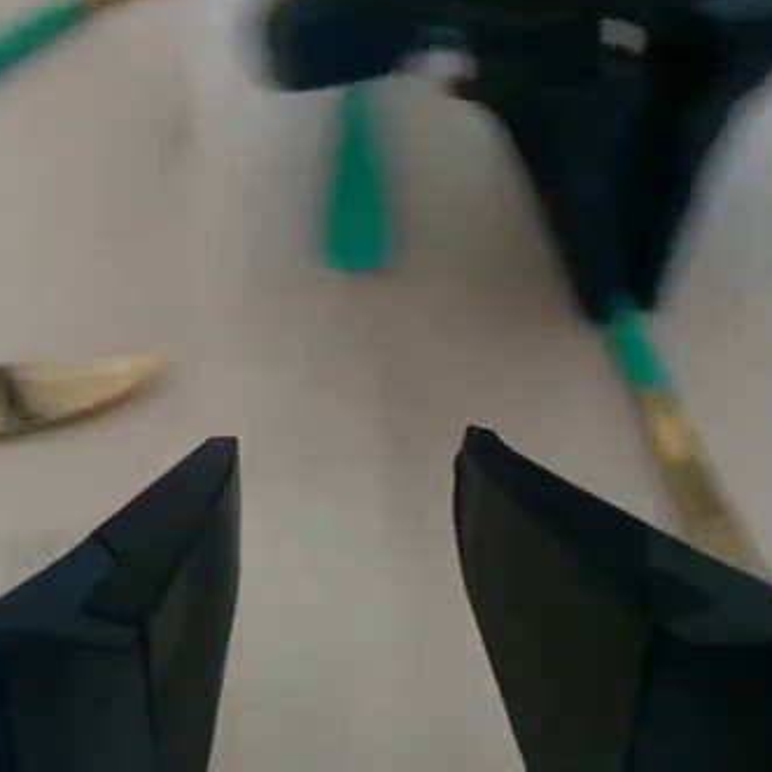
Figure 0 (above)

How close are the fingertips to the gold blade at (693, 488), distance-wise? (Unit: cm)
12.9 cm.
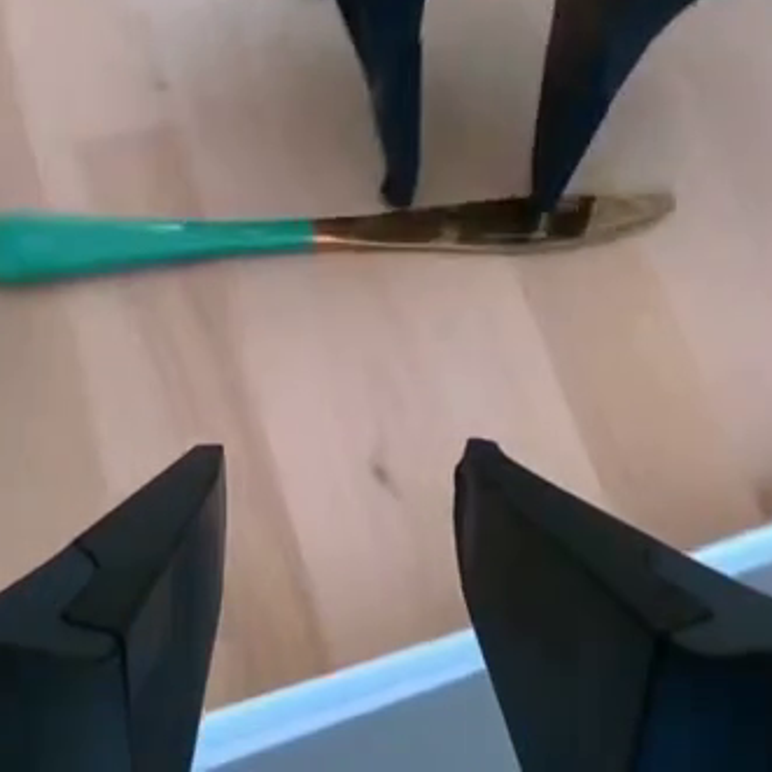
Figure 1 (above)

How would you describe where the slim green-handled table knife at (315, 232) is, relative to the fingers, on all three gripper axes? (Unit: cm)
Left 0.0 cm / up 0.9 cm / forward 13.7 cm.
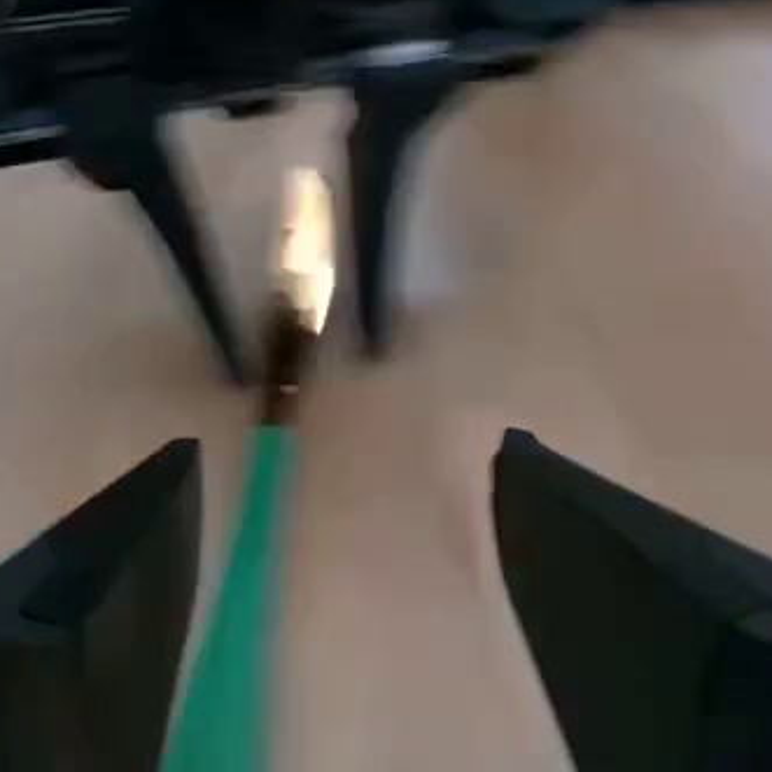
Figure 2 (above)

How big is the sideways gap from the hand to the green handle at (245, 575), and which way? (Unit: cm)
Left 1.8 cm.
